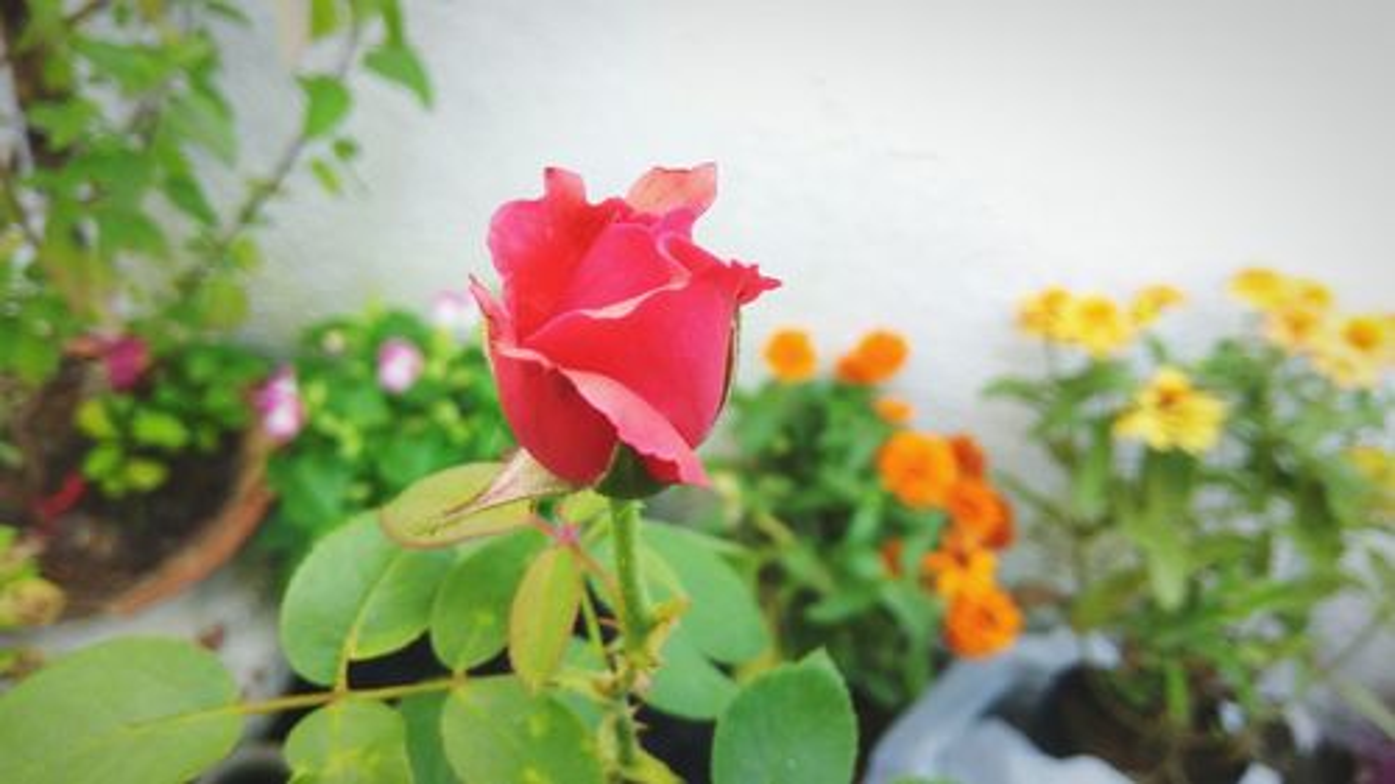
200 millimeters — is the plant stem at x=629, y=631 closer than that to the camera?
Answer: nope
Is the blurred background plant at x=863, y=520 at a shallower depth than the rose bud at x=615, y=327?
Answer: nope
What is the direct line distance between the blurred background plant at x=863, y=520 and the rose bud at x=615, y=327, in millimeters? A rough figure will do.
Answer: 414
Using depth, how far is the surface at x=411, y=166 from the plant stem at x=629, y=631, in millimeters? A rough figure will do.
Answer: 444
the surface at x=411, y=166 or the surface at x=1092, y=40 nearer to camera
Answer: surface at x=1092, y=40
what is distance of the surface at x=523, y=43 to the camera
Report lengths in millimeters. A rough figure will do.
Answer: 641
